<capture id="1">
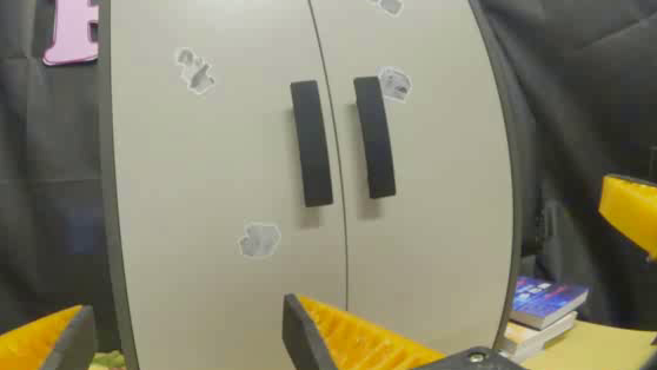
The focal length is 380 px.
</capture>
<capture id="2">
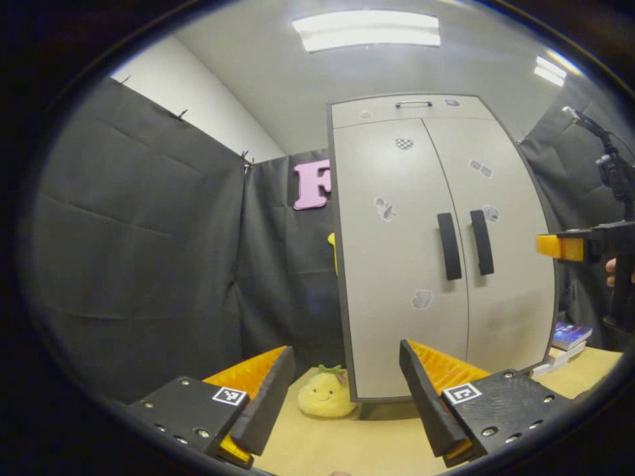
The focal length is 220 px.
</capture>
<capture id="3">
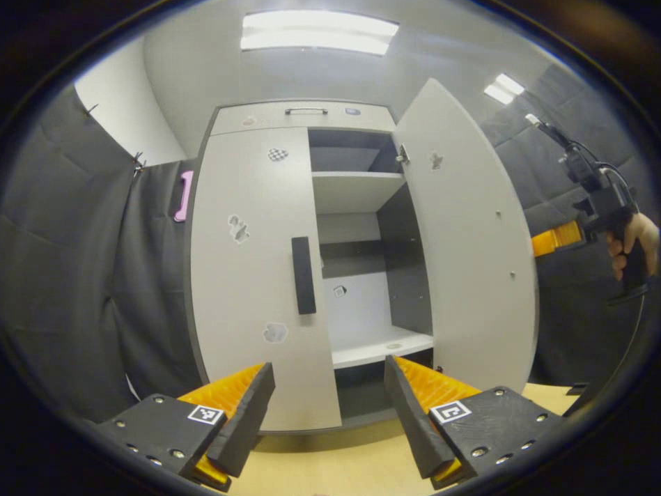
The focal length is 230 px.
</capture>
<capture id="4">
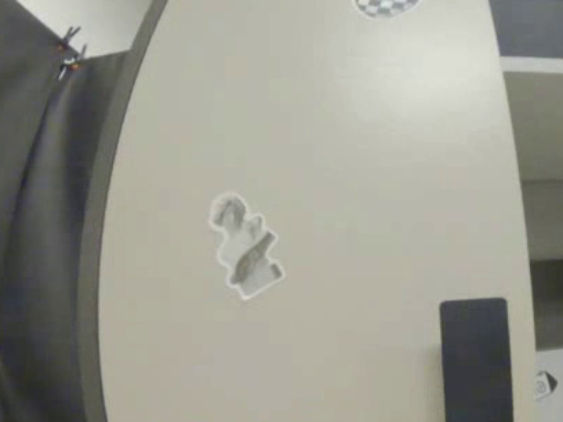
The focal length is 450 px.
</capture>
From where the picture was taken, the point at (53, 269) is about 34.5 inches away.
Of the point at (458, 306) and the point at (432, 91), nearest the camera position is the point at (458, 306).
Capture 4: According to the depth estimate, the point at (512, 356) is 7.2 inches from the camera.
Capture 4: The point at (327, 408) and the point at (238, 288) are 3.4 inches apart.
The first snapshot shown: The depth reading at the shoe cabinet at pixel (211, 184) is 15.7 inches.
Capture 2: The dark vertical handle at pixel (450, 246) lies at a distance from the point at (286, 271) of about 33.5 inches.
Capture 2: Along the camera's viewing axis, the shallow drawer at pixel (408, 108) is 18.7 inches out.
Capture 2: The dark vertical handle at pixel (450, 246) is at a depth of 13.4 inches.
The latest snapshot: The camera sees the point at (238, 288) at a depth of 9.3 inches.
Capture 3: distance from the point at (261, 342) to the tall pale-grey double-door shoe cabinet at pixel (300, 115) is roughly 24.5 inches
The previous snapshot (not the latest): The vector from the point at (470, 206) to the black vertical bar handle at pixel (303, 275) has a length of 12.1 inches.
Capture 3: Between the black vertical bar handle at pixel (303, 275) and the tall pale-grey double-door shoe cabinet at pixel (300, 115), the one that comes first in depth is the black vertical bar handle.
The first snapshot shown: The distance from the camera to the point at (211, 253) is 15.9 inches.
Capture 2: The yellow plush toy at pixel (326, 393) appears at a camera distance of 17.5 inches.
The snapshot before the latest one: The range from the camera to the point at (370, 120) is 21.0 inches.
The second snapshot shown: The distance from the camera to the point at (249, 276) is 41.8 inches.
